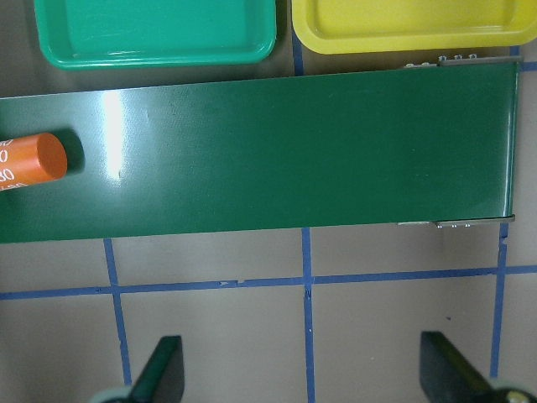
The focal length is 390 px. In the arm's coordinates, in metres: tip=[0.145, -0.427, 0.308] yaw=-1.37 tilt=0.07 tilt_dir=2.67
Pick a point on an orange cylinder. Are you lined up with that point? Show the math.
Orange cylinder: pixel (32, 159)
Spot straight below the gripper: (292, 224)
Offset right in the picture: about -0.243 m
Offset up in the picture: about 0.071 m
Picture right, in the arm's axes = (cos(yaw), sin(yaw)) = (cos(-1.37), sin(-1.37)) = (0.199, -0.980)
Picture up, in the arm's axes = (-sin(yaw), cos(yaw)) = (0.980, 0.199)
Move = offset right * picture right + offset up * picture up = -0.243 * (0.199, -0.980) + 0.071 * (0.980, 0.199) = (0.021, 0.252) m
New position = tip + move = (0.145, -0.427) + (0.021, 0.252) = (0.166, -0.175) m
Length of the move = sqrt(0.021^2 + 0.252^2) = 0.253 m
Lined up (within 0.02 m)? 0.253 >= 0.02, so no
